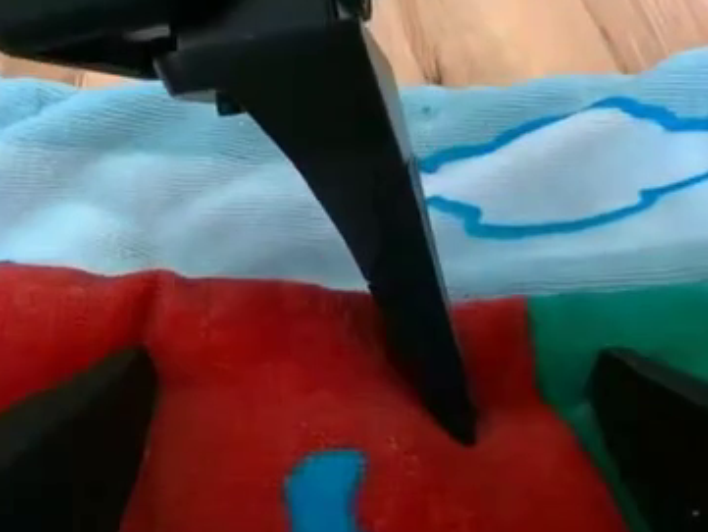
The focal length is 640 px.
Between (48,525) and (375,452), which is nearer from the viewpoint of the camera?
(48,525)

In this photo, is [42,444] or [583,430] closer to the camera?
[42,444]

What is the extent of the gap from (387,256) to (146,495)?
0.177 feet

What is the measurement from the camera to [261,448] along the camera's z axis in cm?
10.3

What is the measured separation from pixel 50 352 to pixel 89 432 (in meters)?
0.04

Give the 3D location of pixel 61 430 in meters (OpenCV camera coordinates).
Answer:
(-0.035, 0.020, 0.074)

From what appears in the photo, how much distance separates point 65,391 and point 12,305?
0.144ft

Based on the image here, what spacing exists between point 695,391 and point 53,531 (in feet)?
0.28

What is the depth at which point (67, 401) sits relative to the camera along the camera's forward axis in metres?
0.08

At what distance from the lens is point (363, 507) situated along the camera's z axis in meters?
0.10

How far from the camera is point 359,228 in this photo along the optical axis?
9.5 cm

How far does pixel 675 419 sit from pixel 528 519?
2.7cm

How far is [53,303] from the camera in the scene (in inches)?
4.58

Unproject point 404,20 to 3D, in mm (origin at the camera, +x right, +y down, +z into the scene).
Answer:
(20, -97, 256)

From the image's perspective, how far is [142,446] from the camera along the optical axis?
3.93 inches

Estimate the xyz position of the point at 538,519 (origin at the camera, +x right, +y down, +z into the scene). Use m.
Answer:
(0.028, 0.039, 0.098)

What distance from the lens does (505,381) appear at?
115 millimetres

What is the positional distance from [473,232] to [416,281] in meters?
0.05

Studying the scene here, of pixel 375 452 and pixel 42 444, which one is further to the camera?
pixel 375 452

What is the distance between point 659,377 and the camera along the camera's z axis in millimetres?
95

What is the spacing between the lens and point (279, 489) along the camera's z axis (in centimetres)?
10.0
